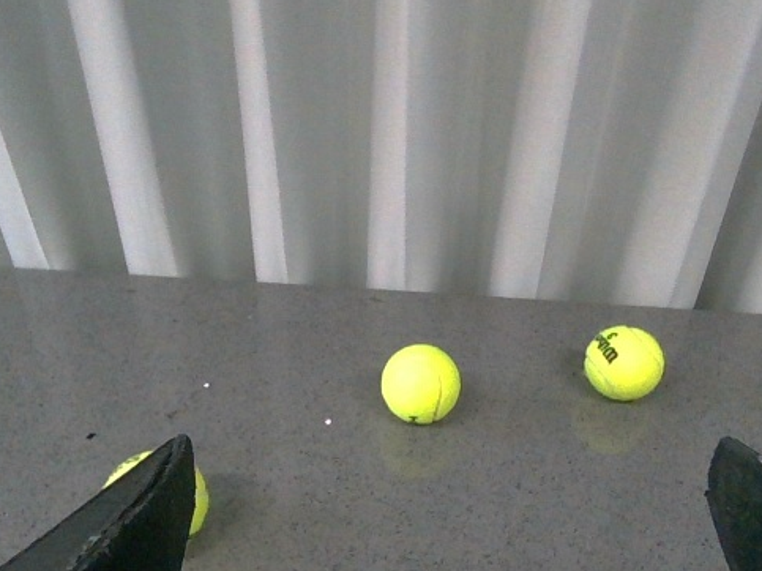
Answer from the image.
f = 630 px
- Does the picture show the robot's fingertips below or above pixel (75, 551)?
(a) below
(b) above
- (b) above
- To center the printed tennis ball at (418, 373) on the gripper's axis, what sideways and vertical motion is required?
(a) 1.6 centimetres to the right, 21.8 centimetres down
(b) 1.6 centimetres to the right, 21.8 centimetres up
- (a) 1.6 centimetres to the right, 21.8 centimetres down
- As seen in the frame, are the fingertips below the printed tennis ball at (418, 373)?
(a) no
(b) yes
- (b) yes
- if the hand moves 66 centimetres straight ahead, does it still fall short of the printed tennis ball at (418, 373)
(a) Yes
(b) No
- (b) No
